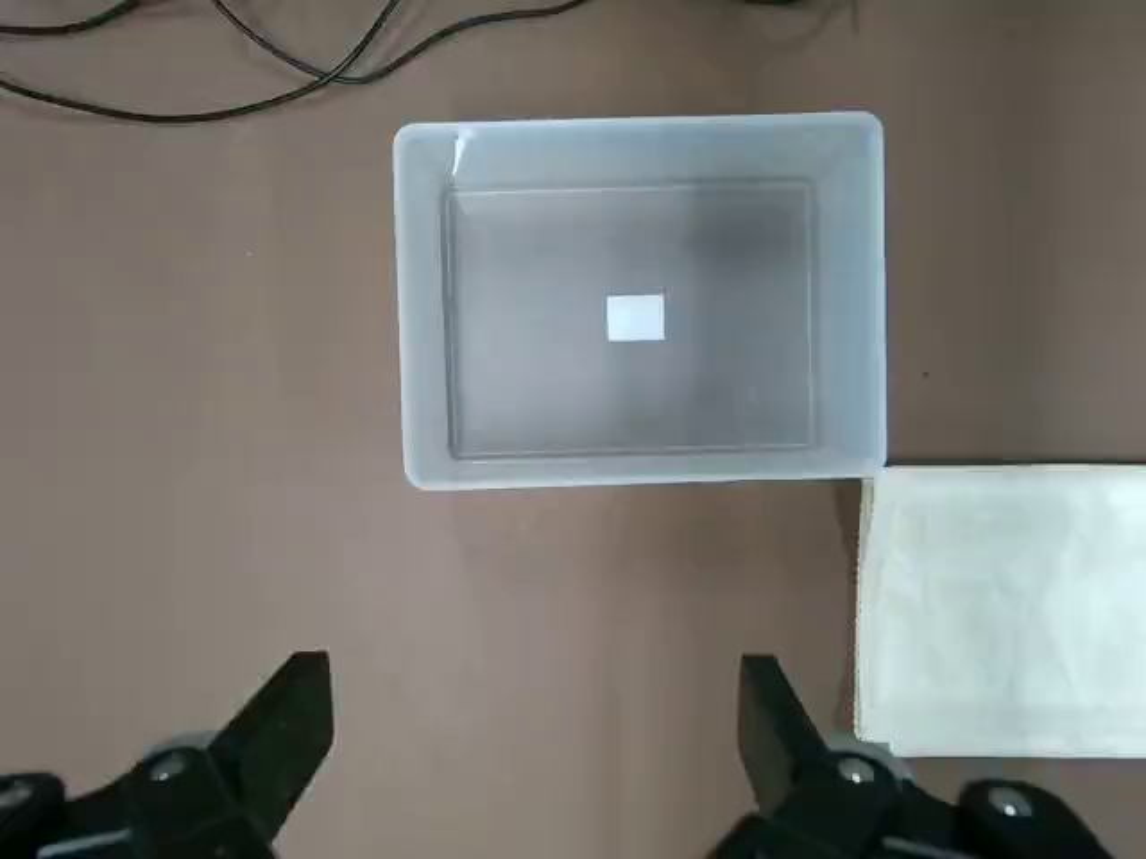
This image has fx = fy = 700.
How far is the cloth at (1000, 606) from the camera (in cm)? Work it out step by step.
Physical span ≈ 23.8 cm
Edges: (1000, 467), (1000, 756)
Span in the image = 756 - 467 = 289 px
Depth = focal length * physical span / span in the image = 700 * 23.8 / 289 = 57.6 cm
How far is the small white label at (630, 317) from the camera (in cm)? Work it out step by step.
Physical span ≈ 4.5 cm
Edges: (607, 317), (663, 317)
Span in the image = 663 - 607 = 56 px
Depth = focal length * physical span / span in the image = 700 * 4.5 / 56 = 56.2 cm
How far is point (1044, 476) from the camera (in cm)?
55.7
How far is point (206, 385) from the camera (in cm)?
56.2
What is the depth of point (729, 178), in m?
0.55
